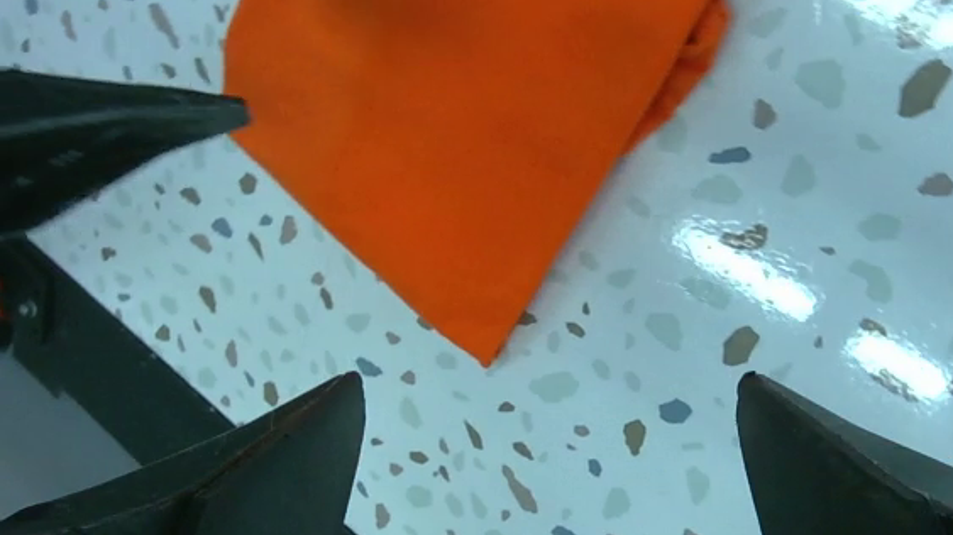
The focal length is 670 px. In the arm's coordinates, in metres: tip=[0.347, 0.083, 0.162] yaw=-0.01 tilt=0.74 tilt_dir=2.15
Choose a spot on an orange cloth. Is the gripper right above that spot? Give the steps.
Orange cloth: at (449, 58)
Where the gripper would land: (717, 258)
Offset right in the picture ≈ -0.125 m
Offset up in the picture ≈ 0.083 m
Picture right, in the arm's axes = (cos(yaw), sin(yaw)) = (cos(-0.01), sin(-0.01)) = (1.000, -0.010)
Picture up, in the arm's axes = (-sin(yaw), cos(yaw)) = (0.010, 1.000)
Move = offset right · picture right + offset up · picture up = -0.125 · (1.000, -0.010) + 0.083 · (0.010, 1.000) = (-0.124, 0.084) m
New position = tip + move = (0.347, 0.083) + (-0.124, 0.084) = (0.223, 0.167) m
Length of the move = √((-0.124)² + 0.084²) = 0.150 m
Lined up (within 0.02 m)? 0.150 ≥ 0.02, so no
